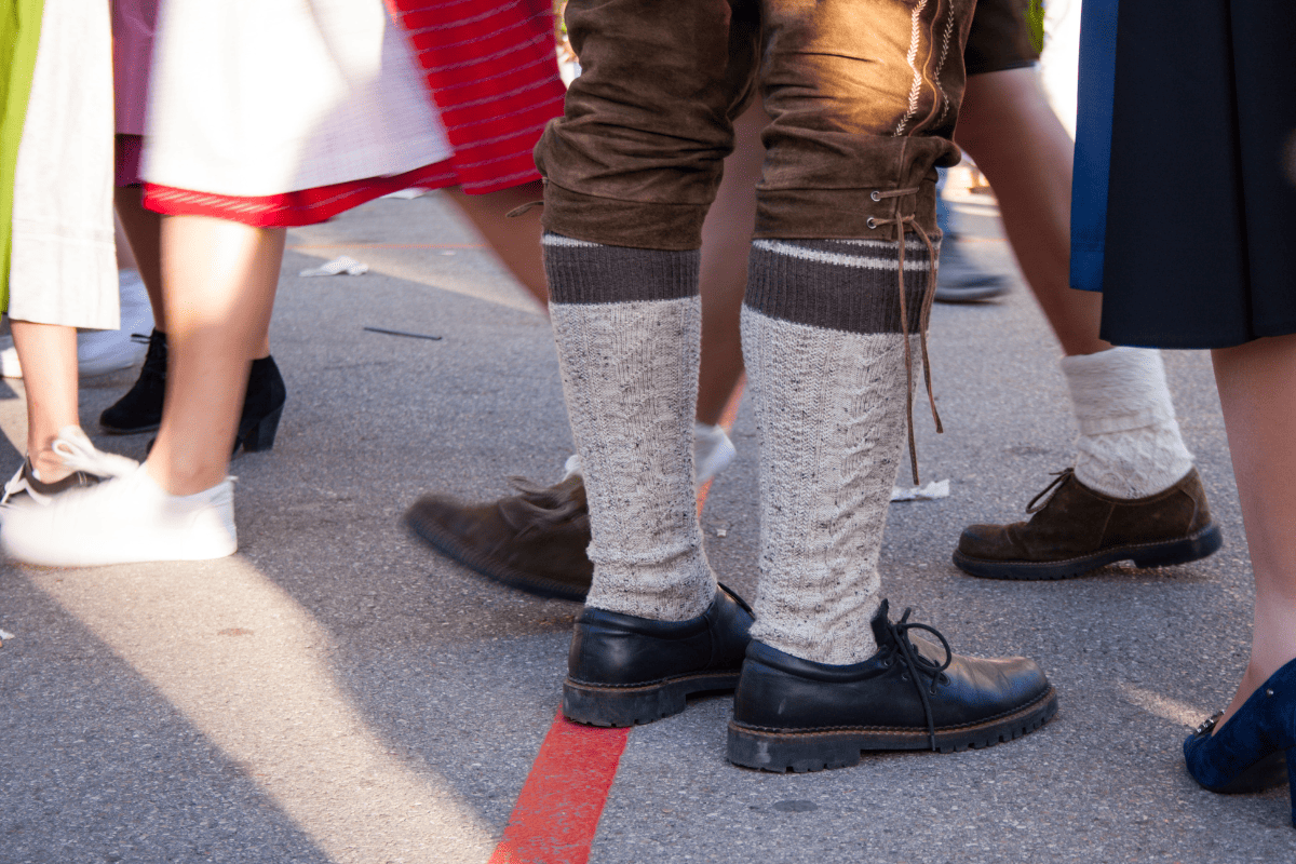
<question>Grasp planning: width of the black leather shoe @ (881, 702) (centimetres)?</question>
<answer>13 centimetres.</answer>
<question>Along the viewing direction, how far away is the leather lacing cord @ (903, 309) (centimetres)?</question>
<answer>152 centimetres.</answer>
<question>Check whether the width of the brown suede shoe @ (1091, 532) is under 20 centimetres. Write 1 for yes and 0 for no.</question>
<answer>1</answer>
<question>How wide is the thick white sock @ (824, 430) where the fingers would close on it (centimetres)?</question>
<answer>12 centimetres.</answer>
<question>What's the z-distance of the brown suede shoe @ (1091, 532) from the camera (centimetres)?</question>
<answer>205 centimetres.</answer>
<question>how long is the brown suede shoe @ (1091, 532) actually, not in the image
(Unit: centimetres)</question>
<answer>28 centimetres.</answer>
